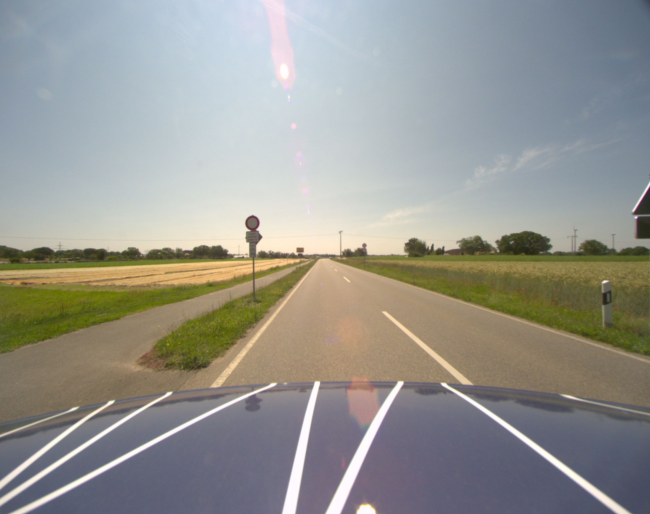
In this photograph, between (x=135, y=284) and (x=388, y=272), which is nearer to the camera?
(x=388, y=272)

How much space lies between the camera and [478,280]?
12.0 meters

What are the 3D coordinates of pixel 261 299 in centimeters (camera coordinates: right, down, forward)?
(-239, 157, 915)

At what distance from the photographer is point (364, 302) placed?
8.85 metres

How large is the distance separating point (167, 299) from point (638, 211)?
15244mm

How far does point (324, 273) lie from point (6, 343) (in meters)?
19.9

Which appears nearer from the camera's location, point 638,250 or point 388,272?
point 638,250

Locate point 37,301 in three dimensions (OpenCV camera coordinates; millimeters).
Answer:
(-20668, 3141, 16998)

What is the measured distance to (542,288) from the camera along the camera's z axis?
365 inches

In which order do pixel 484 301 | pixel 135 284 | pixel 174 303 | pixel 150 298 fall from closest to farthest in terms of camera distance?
pixel 484 301
pixel 174 303
pixel 150 298
pixel 135 284

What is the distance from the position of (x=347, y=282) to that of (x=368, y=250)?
18376 mm

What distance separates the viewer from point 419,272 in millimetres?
19921

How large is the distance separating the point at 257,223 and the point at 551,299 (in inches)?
409

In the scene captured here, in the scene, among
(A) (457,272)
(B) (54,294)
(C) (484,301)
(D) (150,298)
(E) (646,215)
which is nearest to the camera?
(E) (646,215)

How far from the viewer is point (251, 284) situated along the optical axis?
19.0 m

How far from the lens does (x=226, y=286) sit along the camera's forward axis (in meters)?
17.2

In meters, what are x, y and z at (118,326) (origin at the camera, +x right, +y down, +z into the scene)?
(-6.16, 2.05, 7.14)

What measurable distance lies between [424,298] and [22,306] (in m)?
25.8

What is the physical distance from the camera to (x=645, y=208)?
471 centimetres

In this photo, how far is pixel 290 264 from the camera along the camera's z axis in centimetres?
5746

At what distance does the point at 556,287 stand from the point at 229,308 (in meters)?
11.7

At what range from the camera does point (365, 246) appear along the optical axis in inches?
1312

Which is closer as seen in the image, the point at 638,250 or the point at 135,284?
the point at 638,250
